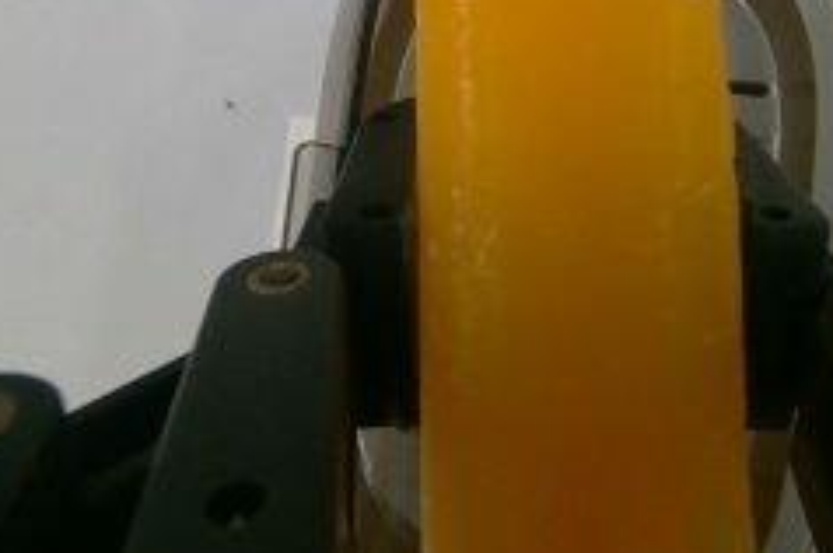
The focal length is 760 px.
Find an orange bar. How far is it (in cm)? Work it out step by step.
Position in the image: (582, 390)
Endpoints: (417, 185), (732, 178)
Span in the image = sqrt((732 - 417)**2 + (185 - 178)**2) = 315 px
True span ~ 3.2 cm
Distance from the camera = focal length * true span / span in the image = 760 * 3.2 / 315 = 7.7 cm
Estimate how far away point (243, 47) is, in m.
0.175
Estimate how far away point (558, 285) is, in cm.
7.5
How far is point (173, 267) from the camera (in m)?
0.169
